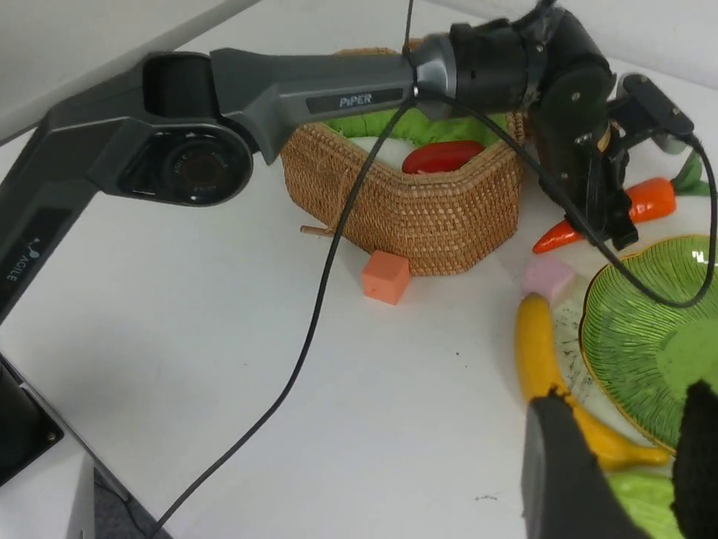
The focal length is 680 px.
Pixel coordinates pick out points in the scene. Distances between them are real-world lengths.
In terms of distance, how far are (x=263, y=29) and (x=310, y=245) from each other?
1.778 feet

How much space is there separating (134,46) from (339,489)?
0.893 m

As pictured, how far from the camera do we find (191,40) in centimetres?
114.5

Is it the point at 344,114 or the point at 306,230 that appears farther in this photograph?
the point at 306,230

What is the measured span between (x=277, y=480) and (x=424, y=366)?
163 mm

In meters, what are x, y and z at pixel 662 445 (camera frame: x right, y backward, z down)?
(0.225, -0.504, 0.130)

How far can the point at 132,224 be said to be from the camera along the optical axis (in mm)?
810

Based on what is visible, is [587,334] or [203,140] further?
[587,334]

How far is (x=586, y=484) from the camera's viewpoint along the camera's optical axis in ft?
0.279

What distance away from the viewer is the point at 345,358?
62.8cm

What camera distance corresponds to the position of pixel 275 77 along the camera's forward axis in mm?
424

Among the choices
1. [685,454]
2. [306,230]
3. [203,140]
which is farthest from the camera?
[306,230]

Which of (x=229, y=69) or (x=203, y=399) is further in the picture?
(x=203, y=399)

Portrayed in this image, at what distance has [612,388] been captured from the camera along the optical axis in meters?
0.552

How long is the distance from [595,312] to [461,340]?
120 millimetres

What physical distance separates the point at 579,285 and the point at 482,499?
23.4cm

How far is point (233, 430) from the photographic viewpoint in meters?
0.591

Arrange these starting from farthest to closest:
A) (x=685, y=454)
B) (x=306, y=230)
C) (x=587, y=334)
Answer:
(x=306, y=230) → (x=587, y=334) → (x=685, y=454)

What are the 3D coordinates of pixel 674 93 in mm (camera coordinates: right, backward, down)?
(392, -851, -218)

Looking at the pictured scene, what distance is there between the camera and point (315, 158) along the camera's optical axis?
696 millimetres

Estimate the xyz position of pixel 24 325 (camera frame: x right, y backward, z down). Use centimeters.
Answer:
(-35.1, -71.5, 5.9)

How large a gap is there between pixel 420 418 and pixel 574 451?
495 mm

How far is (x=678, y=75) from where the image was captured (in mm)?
890
